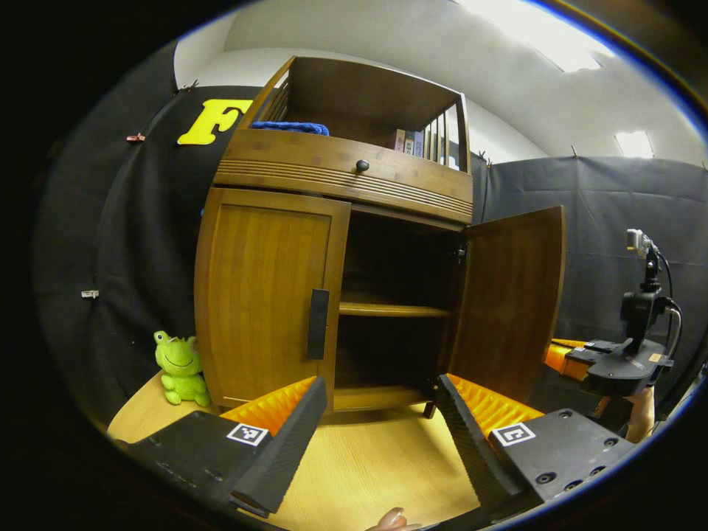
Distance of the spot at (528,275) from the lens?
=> 30.5cm.
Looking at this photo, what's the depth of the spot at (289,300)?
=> 42.5cm.
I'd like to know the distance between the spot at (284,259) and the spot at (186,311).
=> 65.7cm.
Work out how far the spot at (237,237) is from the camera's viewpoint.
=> 39.6cm.
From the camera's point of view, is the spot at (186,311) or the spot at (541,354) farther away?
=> The spot at (186,311).
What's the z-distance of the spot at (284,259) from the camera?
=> 42.0cm.
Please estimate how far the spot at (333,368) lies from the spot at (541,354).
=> 38.7cm.
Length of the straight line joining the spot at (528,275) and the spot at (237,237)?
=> 51.0cm.
